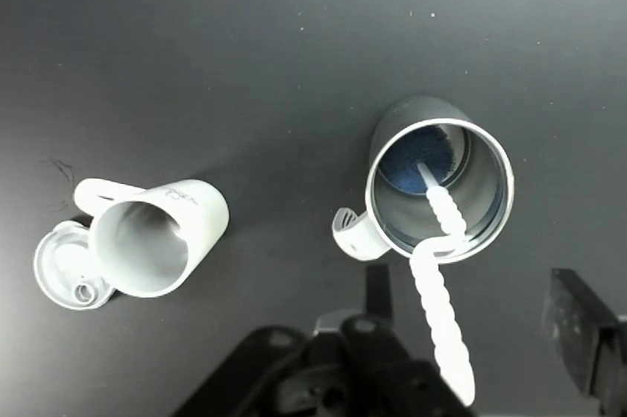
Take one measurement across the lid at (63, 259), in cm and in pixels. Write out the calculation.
Real span ≈ 8.7 cm
Edges: (51, 231), (86, 309)
Span in the image = √((86 - 51)² + (309 - 231)²) = 85 px
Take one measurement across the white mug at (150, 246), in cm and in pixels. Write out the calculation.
Real span ≈ 8.9 cm
Edges: (150, 296), (151, 188)
Span in the image = √((151 - 150)² + (296 - 188)²) = 108 px
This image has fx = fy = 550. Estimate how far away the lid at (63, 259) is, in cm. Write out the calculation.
Distance = focal length · real span / span in the image = 550 · 8.7 / 85 = 56.3 cm
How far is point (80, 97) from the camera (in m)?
0.53
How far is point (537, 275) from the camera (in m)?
0.57
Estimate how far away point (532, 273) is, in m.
0.57
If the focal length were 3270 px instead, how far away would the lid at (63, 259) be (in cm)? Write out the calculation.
Distance = focal length · real span / span in the image = 3270 · 8.7 / 85 = 334.7 cm
